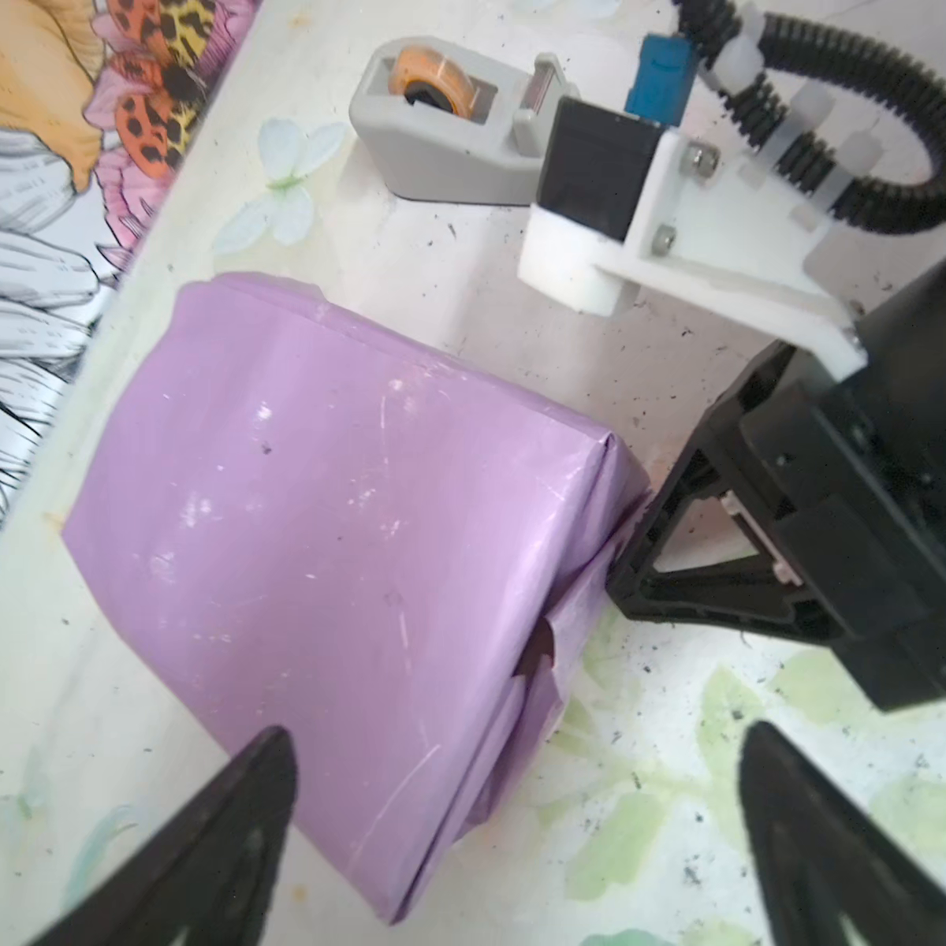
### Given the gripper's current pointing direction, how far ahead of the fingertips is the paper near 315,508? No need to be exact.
0.09m along the approach axis.

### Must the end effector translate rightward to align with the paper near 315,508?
No.

